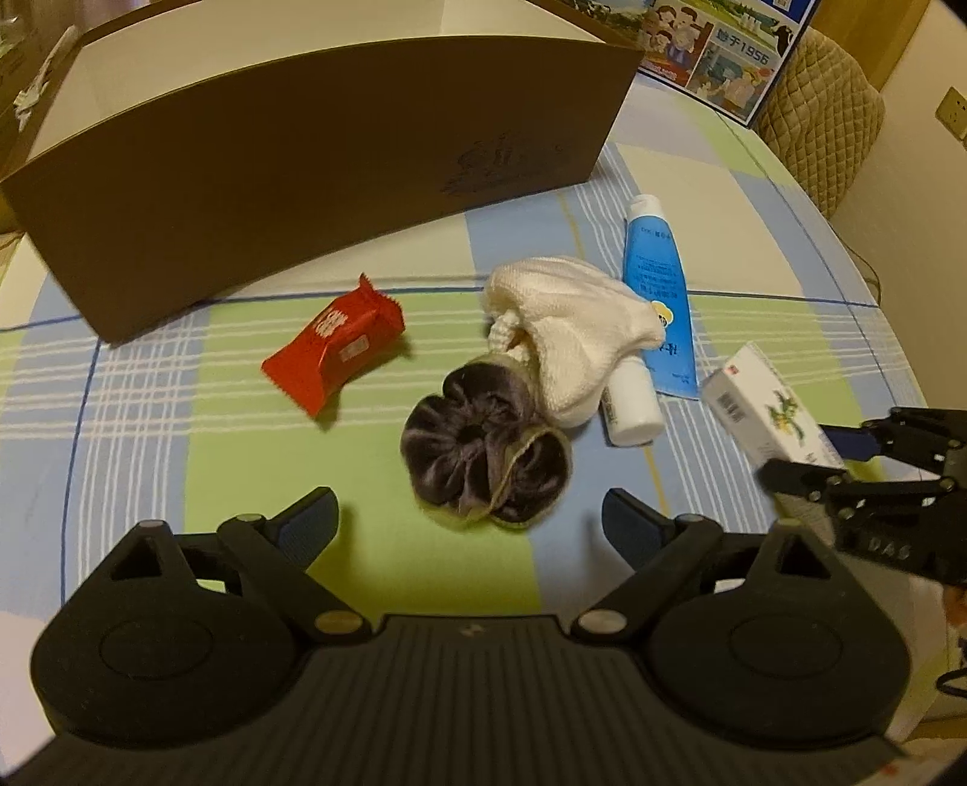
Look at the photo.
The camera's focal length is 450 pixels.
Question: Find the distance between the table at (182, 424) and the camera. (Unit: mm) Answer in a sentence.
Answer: The camera is separated from the table at (182, 424) by 180 mm.

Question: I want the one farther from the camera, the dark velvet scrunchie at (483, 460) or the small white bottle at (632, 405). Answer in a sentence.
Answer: Of the two, the dark velvet scrunchie at (483, 460) and the small white bottle at (632, 405), the farther is the small white bottle.

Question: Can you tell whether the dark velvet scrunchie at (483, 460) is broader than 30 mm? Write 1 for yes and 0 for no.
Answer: 1

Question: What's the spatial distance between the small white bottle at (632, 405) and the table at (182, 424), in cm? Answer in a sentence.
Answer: The estimated distance from the table at (182, 424) to the small white bottle at (632, 405) is 21.0 cm.

